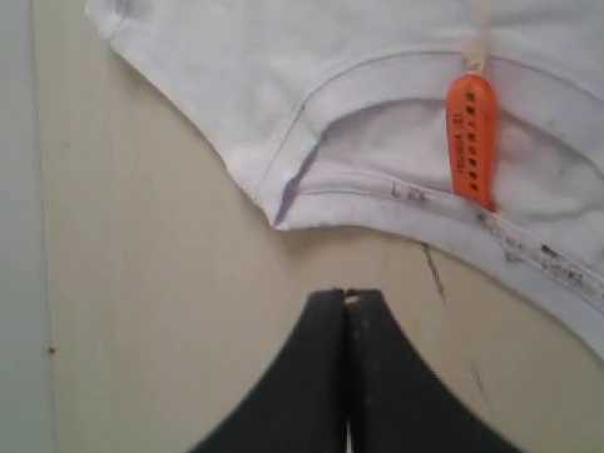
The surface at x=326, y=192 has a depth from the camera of 11 inches.
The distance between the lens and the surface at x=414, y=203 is 10 inches.
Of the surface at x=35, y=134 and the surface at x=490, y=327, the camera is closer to the surface at x=490, y=327.
